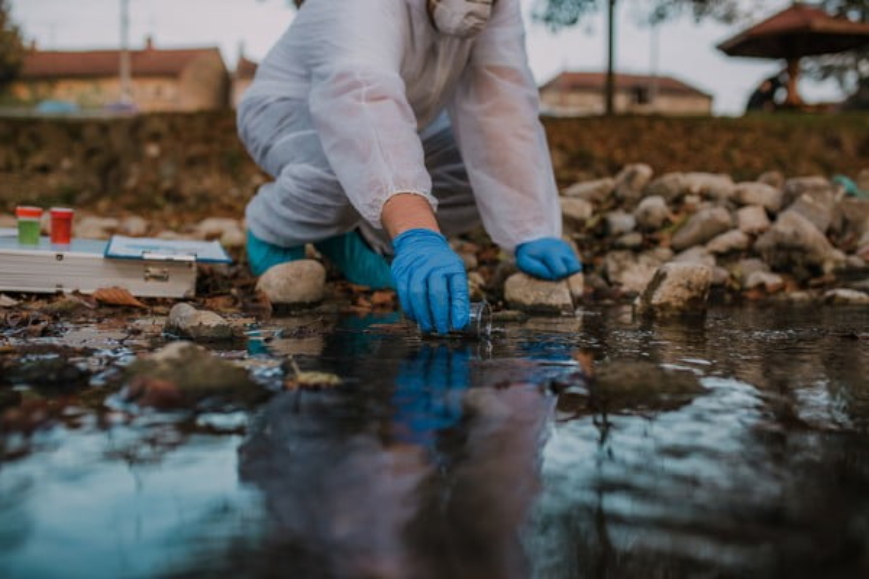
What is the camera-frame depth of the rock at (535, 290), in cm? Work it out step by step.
Opposite edges: (503, 288), (573, 302)
Physical size across the line of sight ≈ 23.5 cm
Size in the image = √((573 - 503)² + (302 - 288)²) = 71 px
Focal length ≈ 860 px
Depth = focal length × physical size / size in the image = 860 × 23.5 / 71 = 284.6 cm
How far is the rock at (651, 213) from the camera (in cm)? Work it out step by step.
Opposite edges: (633, 213), (670, 213)
Physical size across the line of sight ≈ 18.7 cm
Size in the image = 670 - 633 = 37 px
Depth = focal length × physical size / size in the image = 860 × 18.7 / 37 = 434.6 cm
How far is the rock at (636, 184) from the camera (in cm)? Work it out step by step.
Opposite edges: (614, 177), (652, 177)
Physical size across the line of sight ≈ 20.9 cm
Size in the image = 652 - 614 = 38 px
Depth = focal length × physical size / size in the image = 860 × 20.9 / 38 = 473.0 cm
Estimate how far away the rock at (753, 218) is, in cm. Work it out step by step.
Opposite edges: (736, 220), (770, 220)
Physical size across the line of sight ≈ 16.4 cm
Size in the image = 770 - 736 = 34 px
Depth = focal length × physical size / size in the image = 860 × 16.4 / 34 = 414.8 cm
